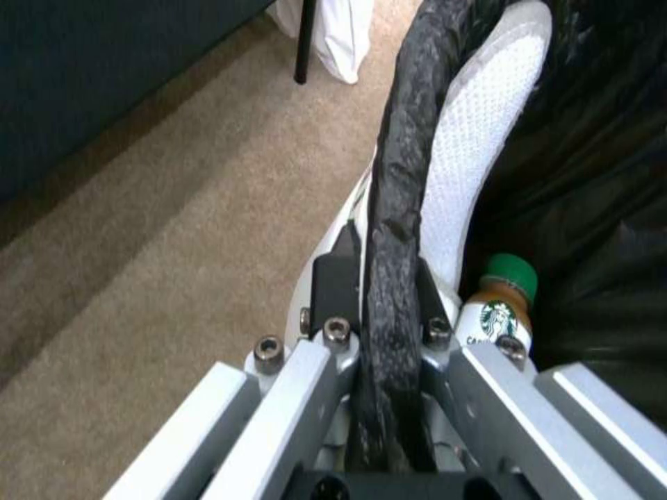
point (171, 177) depth beyond point (459, 394) (m): 0.448
point (350, 55) camera depth (m): 0.669
point (61, 332) distance to camera (m): 0.411
point (337, 80) depth from viewpoint (m): 0.730
depth offset point (67, 288) relative to point (344, 305) (m): 0.328
3D dist point (459, 394) to point (171, 177) (m): 0.545
